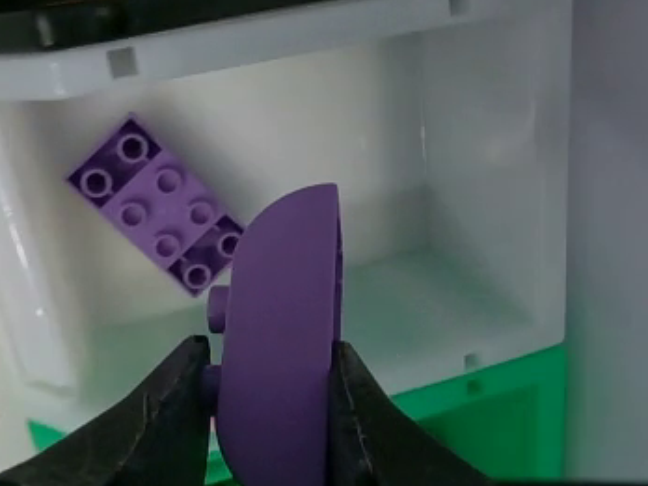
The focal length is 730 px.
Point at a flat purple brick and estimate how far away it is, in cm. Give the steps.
Pixel: (161, 203)
Opposite edges: (131, 240), (192, 175)
Apparent size = √((192 - 131)² + (240 - 175)²) = 89 px
Real size ≈ 3.0 cm
Depth = focal length × real size / apparent size = 730 × 3.0 / 89 = 24.6 cm
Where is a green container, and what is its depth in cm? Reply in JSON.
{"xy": [501, 418], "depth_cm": 26.9}
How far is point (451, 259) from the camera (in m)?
0.290
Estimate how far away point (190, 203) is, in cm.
24.8
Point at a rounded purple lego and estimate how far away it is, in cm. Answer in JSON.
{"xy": [287, 297], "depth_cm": 13.8}
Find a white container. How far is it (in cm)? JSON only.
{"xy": [501, 157], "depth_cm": 23.8}
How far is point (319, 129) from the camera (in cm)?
27.3
